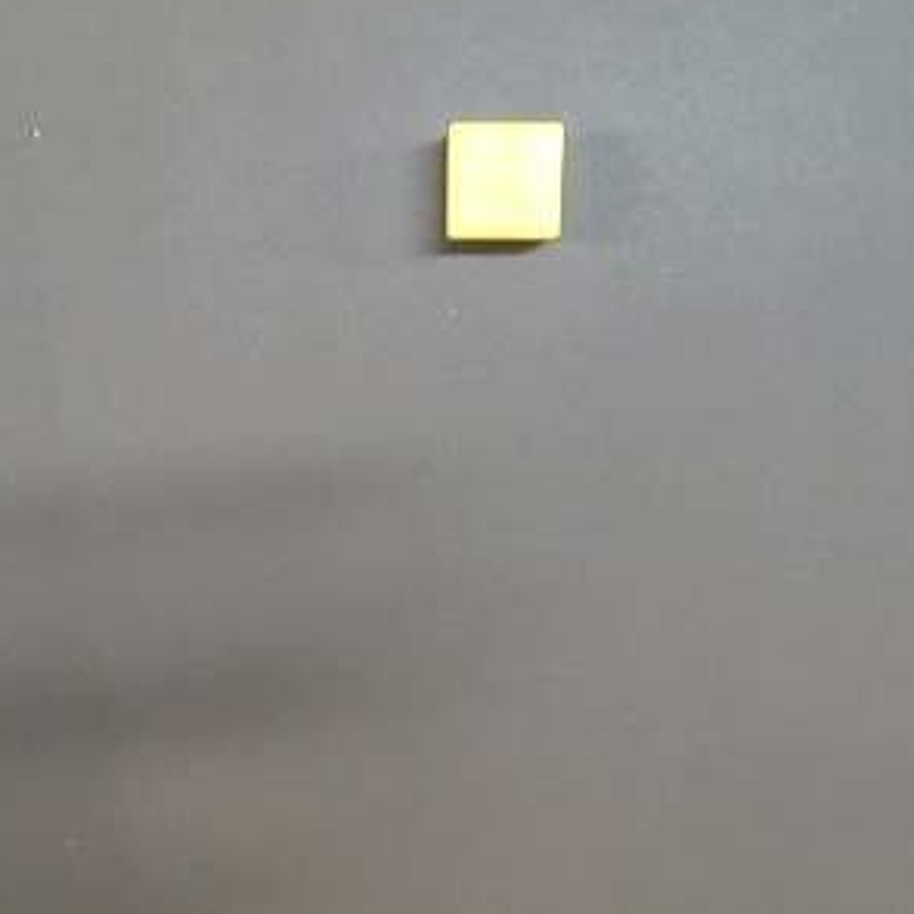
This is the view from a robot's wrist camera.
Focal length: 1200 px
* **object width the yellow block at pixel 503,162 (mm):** 52
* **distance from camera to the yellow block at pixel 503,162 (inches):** 21.3
